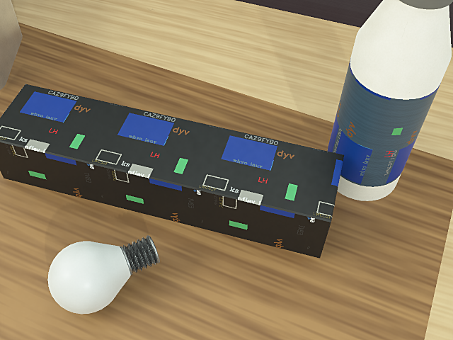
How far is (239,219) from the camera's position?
0.315m

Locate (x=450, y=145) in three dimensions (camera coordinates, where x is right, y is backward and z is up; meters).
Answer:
(0.153, -0.381, 0.017)

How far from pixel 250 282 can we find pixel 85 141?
12.5 cm

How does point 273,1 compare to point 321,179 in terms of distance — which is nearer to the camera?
point 321,179

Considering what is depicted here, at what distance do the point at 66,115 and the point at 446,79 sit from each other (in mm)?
280

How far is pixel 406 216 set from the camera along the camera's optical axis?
34.4 cm

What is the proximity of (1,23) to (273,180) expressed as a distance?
0.235 metres

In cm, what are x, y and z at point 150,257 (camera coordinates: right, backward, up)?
(-4.1, -29.7, -4.7)

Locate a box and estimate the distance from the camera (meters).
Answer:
(171, 168), 0.312 meters

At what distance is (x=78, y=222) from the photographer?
1.101 feet

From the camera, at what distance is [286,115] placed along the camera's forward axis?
39.5cm

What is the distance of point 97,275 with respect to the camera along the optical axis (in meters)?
0.277

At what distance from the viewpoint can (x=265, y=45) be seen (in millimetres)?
443

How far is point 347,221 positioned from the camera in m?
0.340

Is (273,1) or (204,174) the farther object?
(273,1)

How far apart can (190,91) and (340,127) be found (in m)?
0.131

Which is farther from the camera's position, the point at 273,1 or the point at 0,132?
the point at 273,1

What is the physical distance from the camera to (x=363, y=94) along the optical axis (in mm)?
290
